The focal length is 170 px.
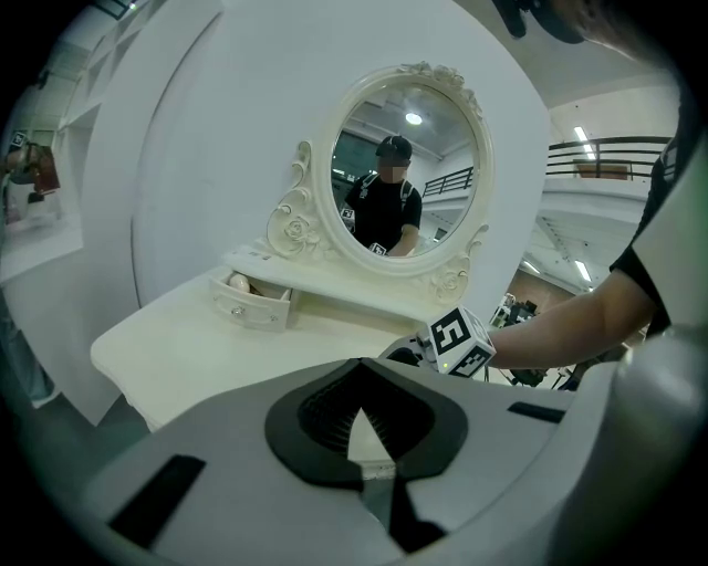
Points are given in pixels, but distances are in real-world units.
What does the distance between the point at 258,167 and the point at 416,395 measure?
58.4 cm

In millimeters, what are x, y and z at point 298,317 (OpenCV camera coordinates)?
(-141, 92, 395)

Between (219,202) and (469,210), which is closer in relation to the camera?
(219,202)

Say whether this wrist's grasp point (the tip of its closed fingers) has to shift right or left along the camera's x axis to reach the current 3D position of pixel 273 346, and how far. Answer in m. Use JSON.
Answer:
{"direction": "left", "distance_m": 0.161}

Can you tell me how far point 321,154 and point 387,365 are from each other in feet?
1.559

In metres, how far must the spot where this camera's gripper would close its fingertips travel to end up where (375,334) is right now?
0.354

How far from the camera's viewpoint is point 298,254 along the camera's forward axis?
0.456 m

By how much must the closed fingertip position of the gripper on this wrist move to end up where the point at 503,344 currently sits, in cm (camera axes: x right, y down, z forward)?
(23.0, 4.9, 9.6)

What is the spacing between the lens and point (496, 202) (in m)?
0.445

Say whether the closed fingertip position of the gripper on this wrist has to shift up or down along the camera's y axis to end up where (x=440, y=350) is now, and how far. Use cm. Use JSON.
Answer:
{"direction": "down", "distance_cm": 4.1}

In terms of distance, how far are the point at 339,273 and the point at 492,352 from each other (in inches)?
15.78

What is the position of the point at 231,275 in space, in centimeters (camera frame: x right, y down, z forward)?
(-27.3, -1.1, 32.1)

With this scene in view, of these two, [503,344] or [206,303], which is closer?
[503,344]

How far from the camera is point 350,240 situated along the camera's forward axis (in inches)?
17.78

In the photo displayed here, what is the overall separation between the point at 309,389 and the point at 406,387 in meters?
0.046

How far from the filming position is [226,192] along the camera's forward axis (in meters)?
0.401

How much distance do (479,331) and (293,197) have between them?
484mm

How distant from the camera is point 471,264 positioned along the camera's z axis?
0.511 metres

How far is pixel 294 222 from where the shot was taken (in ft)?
1.364

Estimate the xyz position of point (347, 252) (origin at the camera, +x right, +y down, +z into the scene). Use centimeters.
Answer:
(-2.0, -7.8, 46.0)

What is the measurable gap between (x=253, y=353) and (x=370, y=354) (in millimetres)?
242

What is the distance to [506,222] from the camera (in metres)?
0.485

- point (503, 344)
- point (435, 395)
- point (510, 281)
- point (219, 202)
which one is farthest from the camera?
point (510, 281)

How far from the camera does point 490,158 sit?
0.378 m

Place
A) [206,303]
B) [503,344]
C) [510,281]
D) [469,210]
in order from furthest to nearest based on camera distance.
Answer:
[510,281] → [469,210] → [206,303] → [503,344]

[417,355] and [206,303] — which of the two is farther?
[206,303]

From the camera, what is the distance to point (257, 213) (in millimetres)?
431
